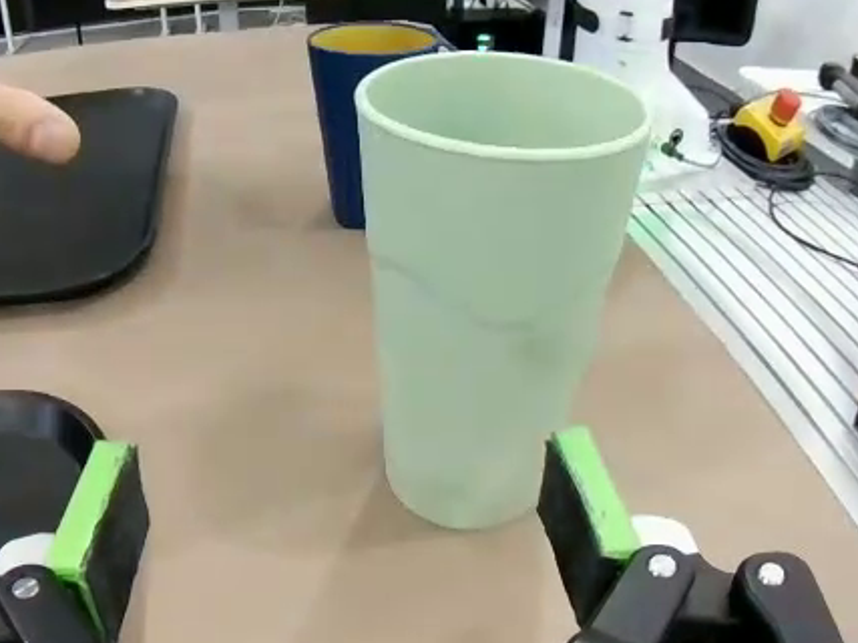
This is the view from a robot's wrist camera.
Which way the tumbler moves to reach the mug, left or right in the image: left.
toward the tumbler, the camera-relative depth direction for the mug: closer
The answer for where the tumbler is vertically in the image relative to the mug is down.
